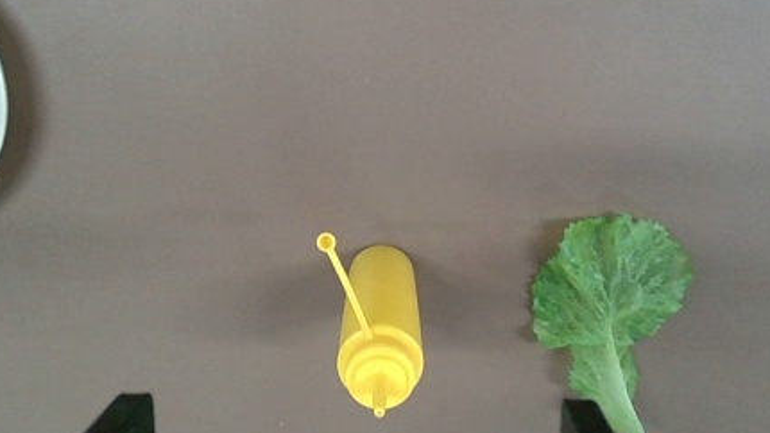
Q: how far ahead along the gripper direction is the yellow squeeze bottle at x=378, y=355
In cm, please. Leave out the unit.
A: 19.6
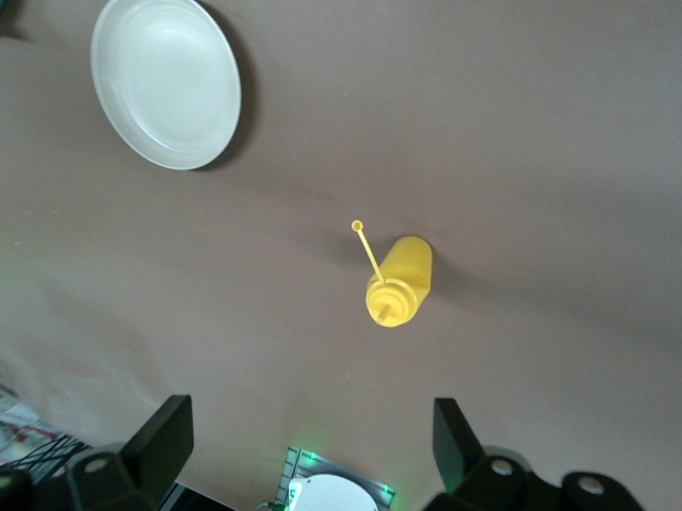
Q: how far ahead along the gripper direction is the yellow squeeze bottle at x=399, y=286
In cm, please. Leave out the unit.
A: 21.7
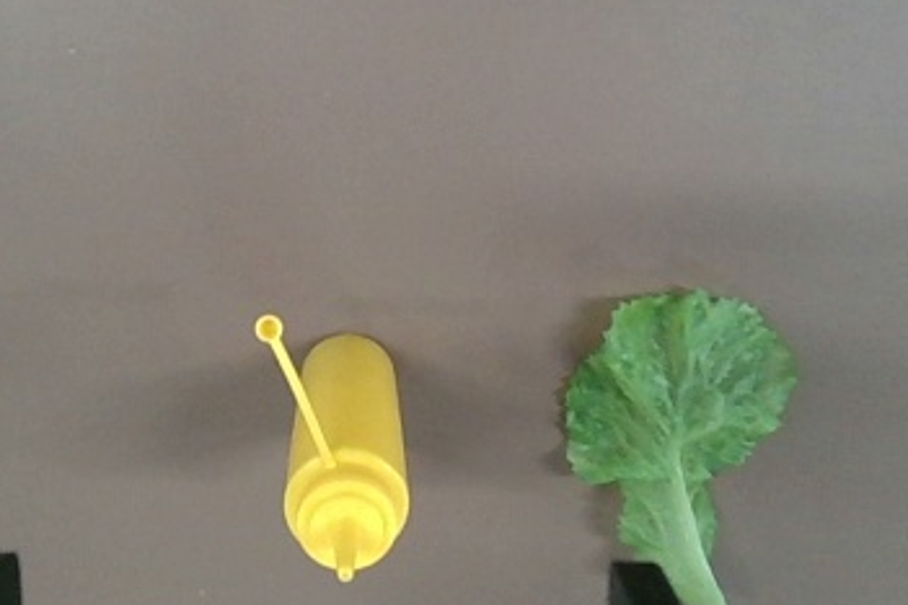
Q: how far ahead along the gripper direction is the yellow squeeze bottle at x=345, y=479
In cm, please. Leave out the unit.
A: 20.0
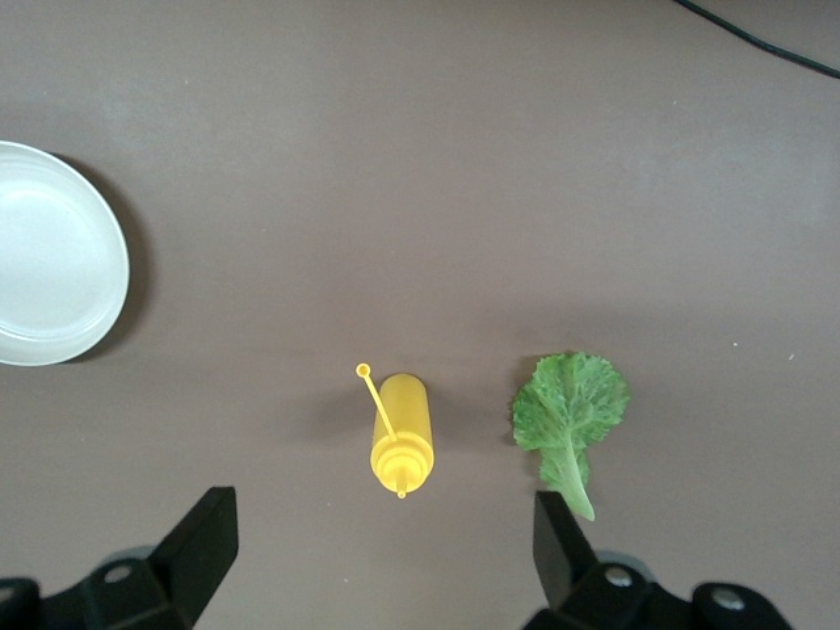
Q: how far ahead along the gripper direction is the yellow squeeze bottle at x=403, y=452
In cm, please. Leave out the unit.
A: 19.8
